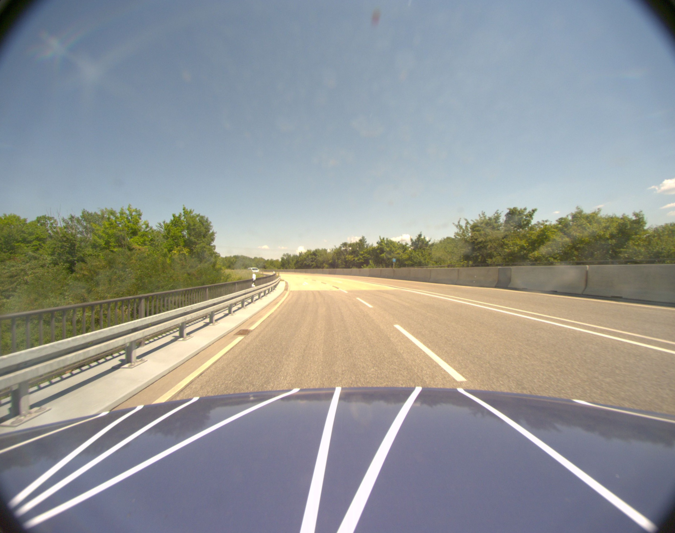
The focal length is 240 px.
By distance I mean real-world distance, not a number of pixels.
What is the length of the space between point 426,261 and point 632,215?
22.3 meters

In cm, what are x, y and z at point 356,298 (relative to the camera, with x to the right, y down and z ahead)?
(93, 160, 1284)

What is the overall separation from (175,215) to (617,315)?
1684 inches

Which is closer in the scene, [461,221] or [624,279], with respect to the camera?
[624,279]

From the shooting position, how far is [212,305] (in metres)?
6.30

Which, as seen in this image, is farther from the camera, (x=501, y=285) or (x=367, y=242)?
(x=367, y=242)

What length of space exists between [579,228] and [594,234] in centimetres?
234

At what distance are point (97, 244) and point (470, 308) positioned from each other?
139 ft

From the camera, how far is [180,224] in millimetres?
33980

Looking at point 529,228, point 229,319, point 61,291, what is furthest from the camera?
point 61,291

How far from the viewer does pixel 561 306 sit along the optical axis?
8.28 m

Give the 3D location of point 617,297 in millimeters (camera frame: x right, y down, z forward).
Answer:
(9470, 965, 8060)

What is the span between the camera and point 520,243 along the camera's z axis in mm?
18585

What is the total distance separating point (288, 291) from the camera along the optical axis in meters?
17.6

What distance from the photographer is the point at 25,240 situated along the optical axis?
42756 millimetres

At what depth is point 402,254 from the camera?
4366 cm

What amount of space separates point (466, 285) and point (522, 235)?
896cm

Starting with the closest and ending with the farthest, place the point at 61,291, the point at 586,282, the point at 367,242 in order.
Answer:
the point at 586,282
the point at 61,291
the point at 367,242

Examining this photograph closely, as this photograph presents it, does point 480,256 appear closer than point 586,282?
No

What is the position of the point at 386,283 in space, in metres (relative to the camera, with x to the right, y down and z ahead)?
(4.40, 1.33, 21.80)

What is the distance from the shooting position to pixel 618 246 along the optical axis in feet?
45.8

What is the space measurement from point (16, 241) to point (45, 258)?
14.3 m

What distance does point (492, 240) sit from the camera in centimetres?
2148
